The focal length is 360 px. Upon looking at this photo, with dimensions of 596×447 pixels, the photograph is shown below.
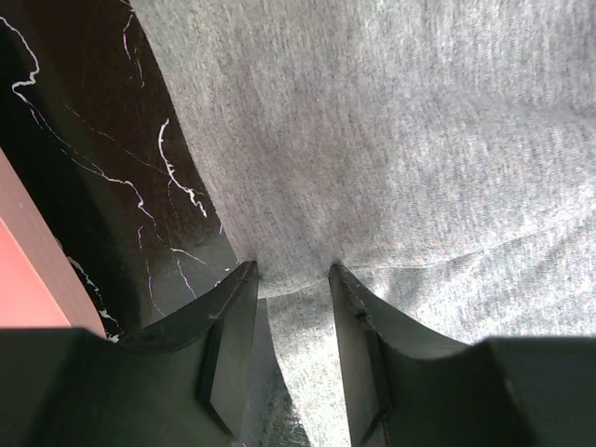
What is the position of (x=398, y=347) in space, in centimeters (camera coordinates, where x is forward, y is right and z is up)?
(6.5, 1.8, -2.2)

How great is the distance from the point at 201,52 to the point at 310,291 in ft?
0.332

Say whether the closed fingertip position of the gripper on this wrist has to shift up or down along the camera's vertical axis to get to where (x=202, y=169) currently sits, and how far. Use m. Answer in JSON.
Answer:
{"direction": "up", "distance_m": 0.041}

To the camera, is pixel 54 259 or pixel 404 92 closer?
pixel 404 92

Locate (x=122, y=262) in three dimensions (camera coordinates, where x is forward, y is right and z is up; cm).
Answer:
(16.9, -8.3, -1.6)

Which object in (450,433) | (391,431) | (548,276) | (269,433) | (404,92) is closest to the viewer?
(450,433)

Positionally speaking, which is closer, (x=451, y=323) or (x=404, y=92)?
(x=404, y=92)

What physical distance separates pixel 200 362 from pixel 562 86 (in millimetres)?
124

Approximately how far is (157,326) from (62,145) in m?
0.105

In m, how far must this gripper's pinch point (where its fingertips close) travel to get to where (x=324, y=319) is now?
0.029

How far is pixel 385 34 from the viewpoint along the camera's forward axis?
0.107 meters

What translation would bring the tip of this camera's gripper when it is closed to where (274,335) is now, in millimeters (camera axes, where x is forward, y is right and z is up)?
(23, -10, -32)

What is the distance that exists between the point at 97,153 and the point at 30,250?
0.045 metres

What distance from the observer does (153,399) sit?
5.2 centimetres

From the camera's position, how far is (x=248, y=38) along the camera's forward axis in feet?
0.374

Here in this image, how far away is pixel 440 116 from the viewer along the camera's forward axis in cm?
11.5

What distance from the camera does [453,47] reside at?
10.7cm

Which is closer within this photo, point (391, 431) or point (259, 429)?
point (391, 431)

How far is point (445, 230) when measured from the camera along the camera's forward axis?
0.422 ft

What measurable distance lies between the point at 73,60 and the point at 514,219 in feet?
0.537

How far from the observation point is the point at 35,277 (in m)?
0.140

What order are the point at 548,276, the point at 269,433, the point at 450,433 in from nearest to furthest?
the point at 450,433, the point at 548,276, the point at 269,433

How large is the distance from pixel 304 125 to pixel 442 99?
0.045 metres

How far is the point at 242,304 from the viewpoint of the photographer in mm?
108

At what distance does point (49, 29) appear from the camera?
0.408 feet

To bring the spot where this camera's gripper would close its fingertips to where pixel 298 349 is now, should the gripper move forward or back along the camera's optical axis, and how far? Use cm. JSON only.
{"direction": "forward", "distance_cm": 2.4}

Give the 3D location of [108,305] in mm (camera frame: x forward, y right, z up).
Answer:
(184, -97, -40)
